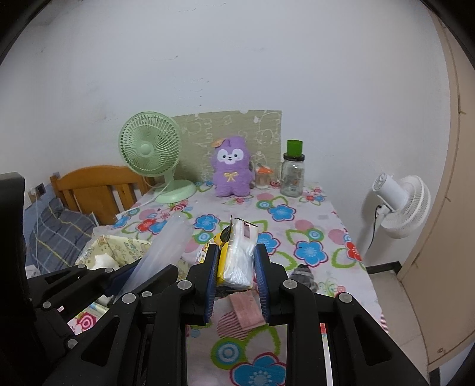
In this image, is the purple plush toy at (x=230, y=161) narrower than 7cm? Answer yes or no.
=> No.
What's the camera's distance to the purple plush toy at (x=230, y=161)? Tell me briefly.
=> Around 61.3cm.
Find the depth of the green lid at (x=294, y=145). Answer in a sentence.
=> Its depth is about 53.4cm.
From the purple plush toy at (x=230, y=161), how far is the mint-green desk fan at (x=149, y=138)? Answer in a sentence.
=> I'd say 27.9cm.
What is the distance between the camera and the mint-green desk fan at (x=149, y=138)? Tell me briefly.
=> About 47.1cm from the camera.
